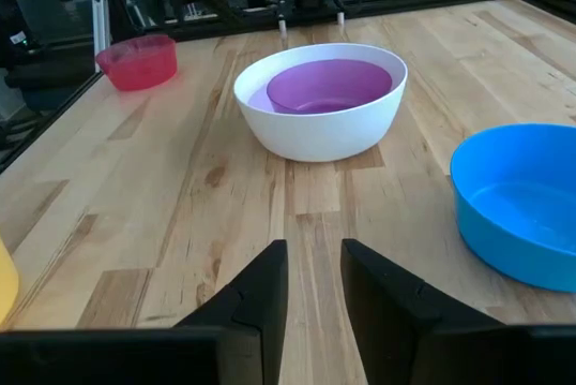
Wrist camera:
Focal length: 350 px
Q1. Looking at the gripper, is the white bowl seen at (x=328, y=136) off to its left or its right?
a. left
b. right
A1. b. right

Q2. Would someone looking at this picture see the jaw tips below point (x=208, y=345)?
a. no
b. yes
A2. a. no

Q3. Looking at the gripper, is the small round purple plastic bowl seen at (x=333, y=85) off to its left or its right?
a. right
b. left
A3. a. right

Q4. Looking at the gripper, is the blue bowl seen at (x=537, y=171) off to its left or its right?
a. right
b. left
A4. a. right

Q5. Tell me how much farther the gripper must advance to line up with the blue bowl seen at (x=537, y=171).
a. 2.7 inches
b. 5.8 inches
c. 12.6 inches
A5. b. 5.8 inches

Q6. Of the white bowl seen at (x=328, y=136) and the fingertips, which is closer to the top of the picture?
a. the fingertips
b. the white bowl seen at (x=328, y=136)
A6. b. the white bowl seen at (x=328, y=136)

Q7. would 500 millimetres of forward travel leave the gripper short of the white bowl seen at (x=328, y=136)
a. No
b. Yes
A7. a. No

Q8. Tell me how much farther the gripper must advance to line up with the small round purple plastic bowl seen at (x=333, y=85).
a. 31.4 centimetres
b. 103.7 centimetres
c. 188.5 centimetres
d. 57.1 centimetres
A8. a. 31.4 centimetres

